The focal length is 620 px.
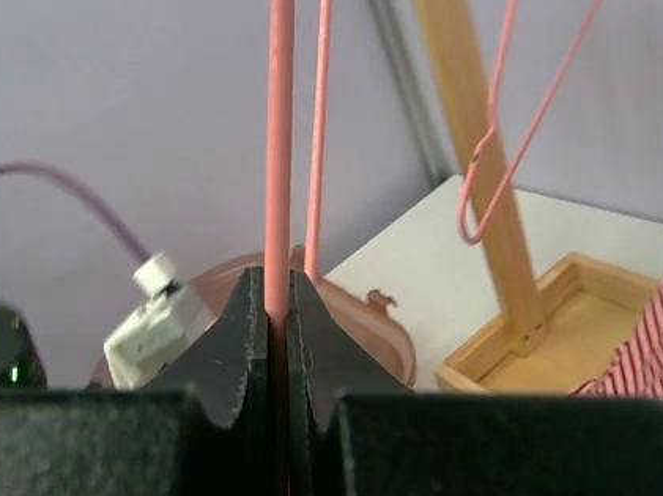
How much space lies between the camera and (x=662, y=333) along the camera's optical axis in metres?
0.561

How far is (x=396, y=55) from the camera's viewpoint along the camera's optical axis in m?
1.004

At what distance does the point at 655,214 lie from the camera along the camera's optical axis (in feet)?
2.745

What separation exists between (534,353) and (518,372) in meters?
0.033

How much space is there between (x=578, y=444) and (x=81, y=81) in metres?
0.816

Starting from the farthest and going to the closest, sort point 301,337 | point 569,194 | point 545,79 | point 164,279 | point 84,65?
point 569,194, point 545,79, point 84,65, point 164,279, point 301,337

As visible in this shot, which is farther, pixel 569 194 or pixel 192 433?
pixel 569 194

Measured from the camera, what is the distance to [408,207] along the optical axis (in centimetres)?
113.6

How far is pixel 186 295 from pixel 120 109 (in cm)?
52.4

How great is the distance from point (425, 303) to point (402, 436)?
849 millimetres

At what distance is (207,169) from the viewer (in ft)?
2.896

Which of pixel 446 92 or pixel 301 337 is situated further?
pixel 446 92

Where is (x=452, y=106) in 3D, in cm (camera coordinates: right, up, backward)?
(10.9, 12.9, -55.9)

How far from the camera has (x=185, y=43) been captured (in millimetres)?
809

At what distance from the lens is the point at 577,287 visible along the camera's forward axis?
771 millimetres

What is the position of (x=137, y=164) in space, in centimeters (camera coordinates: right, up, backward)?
(-26.5, 11.4, -82.1)

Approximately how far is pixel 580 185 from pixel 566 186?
26 mm

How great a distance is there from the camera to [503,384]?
71.0cm

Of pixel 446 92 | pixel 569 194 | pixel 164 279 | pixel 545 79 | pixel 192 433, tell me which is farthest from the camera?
pixel 569 194

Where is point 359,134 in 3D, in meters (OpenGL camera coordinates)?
(0.046, 0.189, -1.025)

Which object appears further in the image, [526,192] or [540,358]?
[526,192]

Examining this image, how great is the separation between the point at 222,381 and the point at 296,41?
0.884 metres

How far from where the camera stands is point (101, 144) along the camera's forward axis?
2.574ft
